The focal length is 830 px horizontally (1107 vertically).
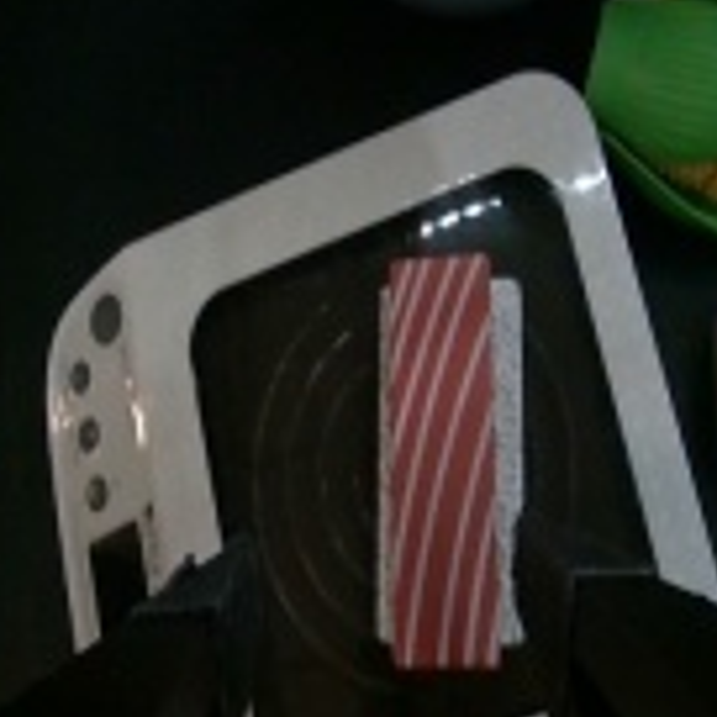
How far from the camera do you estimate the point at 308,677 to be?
0.736 ft

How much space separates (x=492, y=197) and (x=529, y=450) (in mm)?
57

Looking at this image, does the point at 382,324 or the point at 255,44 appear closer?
the point at 382,324

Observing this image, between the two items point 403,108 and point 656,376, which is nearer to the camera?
point 656,376

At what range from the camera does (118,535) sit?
24.7 centimetres

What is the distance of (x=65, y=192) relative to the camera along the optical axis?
30.3cm

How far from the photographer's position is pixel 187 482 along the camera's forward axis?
0.792ft

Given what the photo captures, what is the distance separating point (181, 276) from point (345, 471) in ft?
0.225

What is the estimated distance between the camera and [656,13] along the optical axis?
242 mm

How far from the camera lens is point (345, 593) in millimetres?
228

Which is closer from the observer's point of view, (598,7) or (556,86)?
(556,86)

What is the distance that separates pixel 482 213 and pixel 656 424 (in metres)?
0.067

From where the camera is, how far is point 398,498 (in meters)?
0.199

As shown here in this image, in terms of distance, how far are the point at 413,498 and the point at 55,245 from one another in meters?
0.168

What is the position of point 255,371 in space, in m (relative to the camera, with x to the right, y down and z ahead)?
(-0.031, 0.003, 0.246)

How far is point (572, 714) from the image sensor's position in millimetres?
128

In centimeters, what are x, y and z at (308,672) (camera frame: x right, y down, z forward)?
(-1.4, 6.5, 22.5)

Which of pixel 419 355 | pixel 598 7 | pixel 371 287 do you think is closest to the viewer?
pixel 419 355

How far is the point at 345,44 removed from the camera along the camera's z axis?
29.7cm

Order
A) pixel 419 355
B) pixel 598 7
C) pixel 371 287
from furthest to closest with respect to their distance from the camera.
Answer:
pixel 598 7 > pixel 371 287 > pixel 419 355

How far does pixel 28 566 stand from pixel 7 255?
0.283 ft

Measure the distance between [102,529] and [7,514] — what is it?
0.053 metres

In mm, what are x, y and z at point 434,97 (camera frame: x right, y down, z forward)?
(26, -66, 288)
